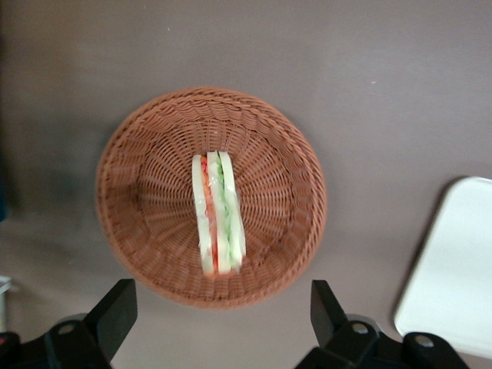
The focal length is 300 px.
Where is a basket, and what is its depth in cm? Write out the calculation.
Pixel: (123, 199)
Endpoints: (96, 197), (326, 197)
Apparent size = 326 − 96 = 230 px
Real size ≈ 29.2 cm
Depth = focal length × real size ÷ apparent size = 300 × 29.2 ÷ 230 = 38.1 cm
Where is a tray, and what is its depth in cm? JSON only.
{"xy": [453, 277], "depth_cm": 43.7}
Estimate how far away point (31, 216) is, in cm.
45.5
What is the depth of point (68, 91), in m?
0.402
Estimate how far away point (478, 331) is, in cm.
45.8
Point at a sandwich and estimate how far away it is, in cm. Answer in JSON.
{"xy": [218, 223], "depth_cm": 33.7}
